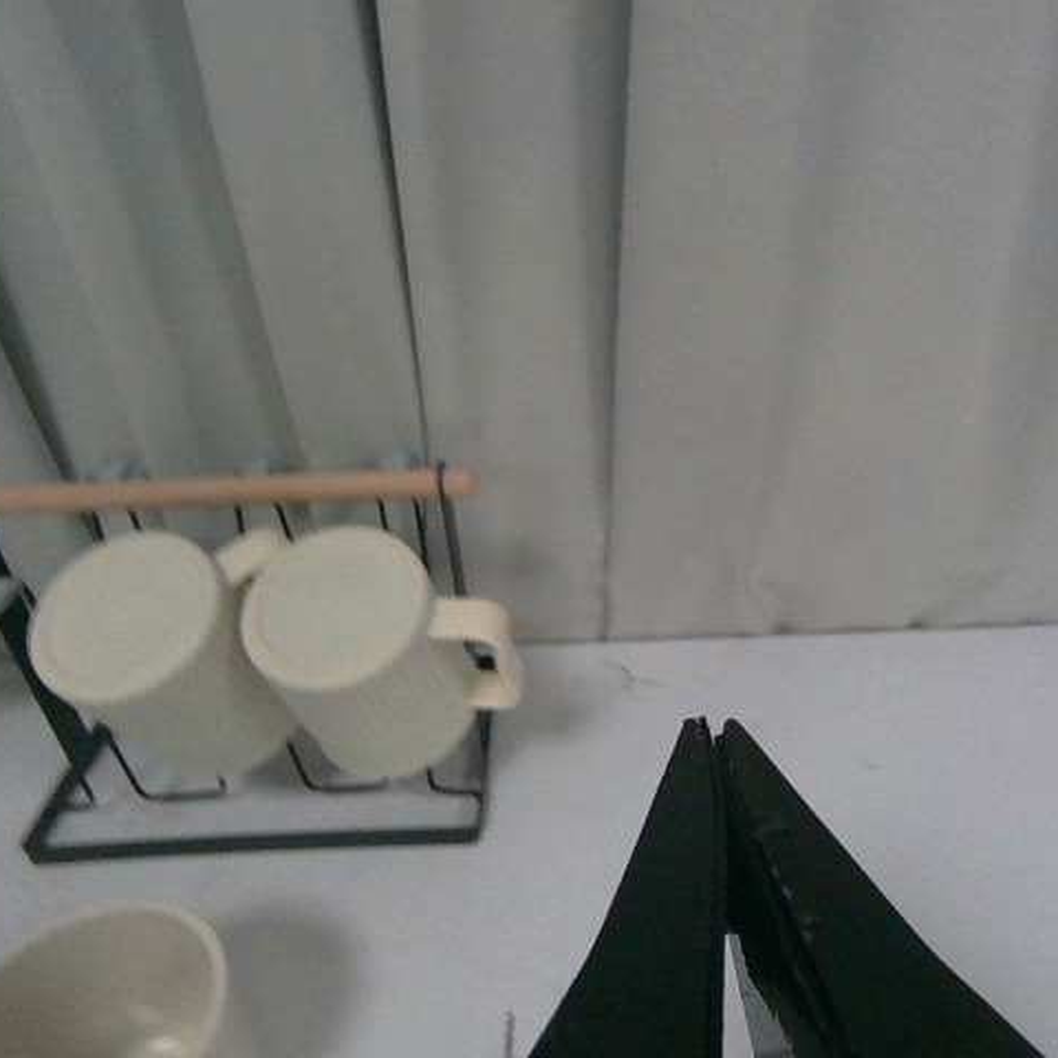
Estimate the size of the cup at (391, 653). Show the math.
Actual size ≈ 11.8 cm
Edge pixels: (302, 538), (460, 742)
Size in the image = √((460 - 302)² + (742 - 538)²) = 258 px
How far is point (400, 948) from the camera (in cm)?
39.3
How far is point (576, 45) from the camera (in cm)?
35.0
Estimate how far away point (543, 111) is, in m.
0.36
